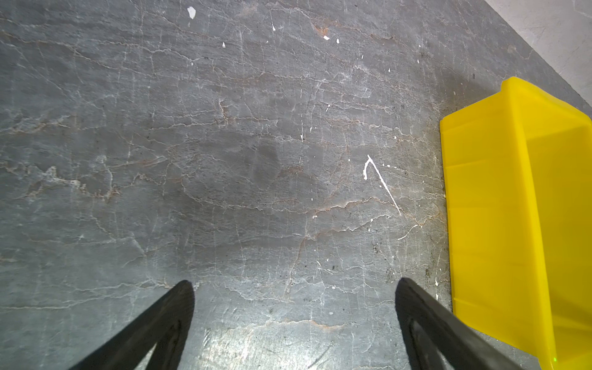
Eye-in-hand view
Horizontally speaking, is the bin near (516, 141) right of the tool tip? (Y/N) Y
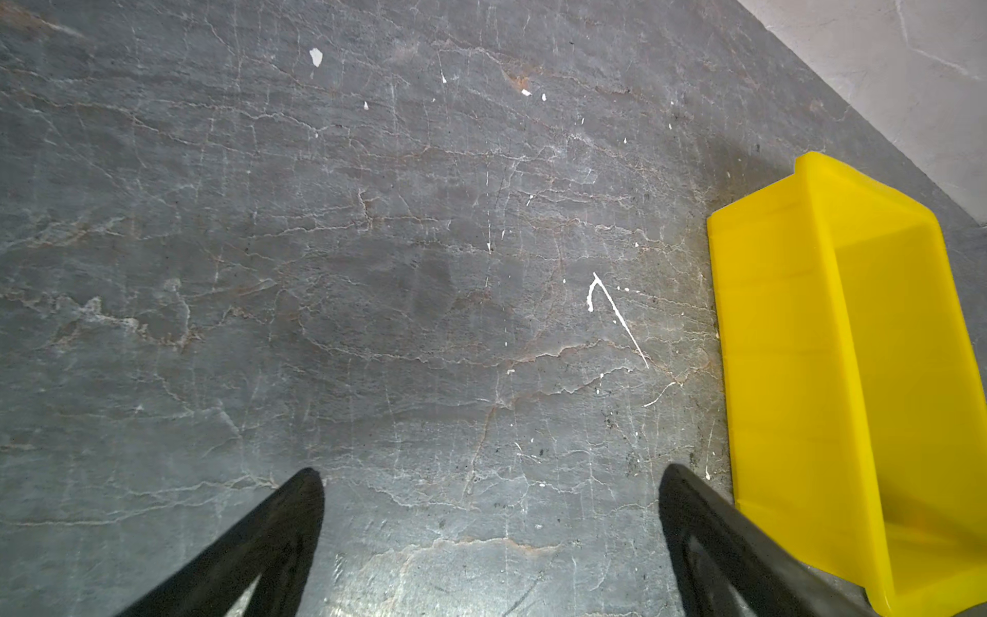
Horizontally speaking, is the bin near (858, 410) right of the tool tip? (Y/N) Y
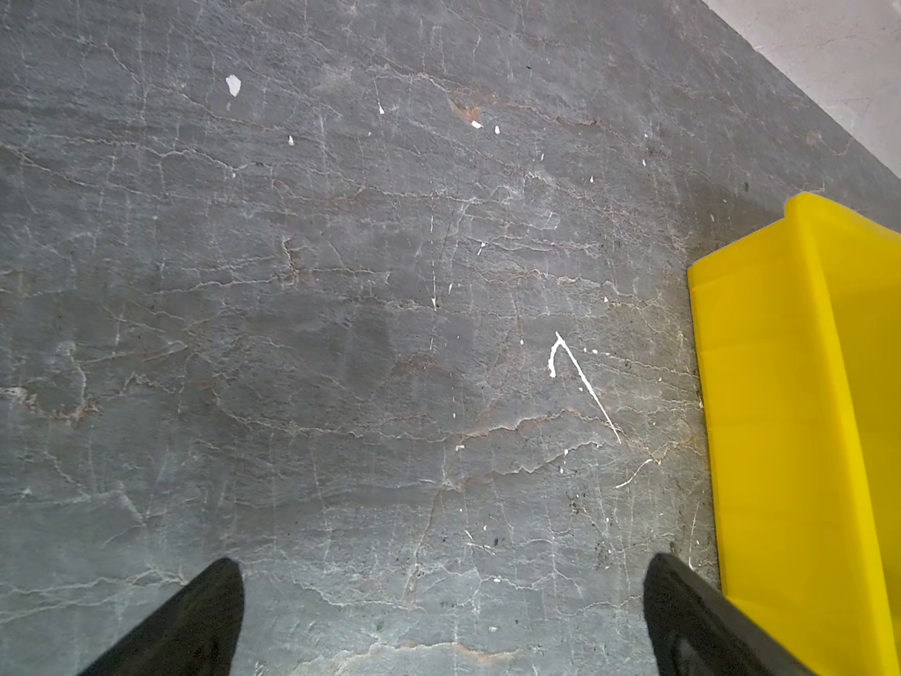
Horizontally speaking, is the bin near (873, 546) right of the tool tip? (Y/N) Y
